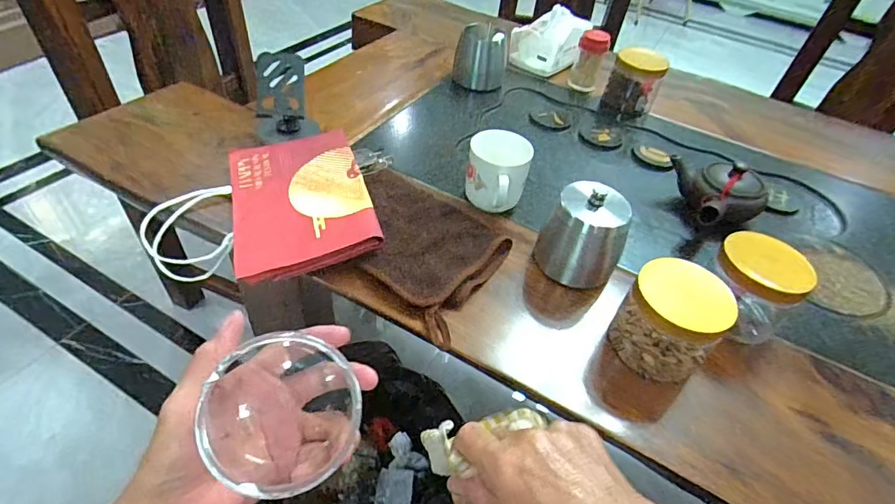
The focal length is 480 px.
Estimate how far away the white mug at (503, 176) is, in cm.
57.4
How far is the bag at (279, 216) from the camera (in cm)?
54.0
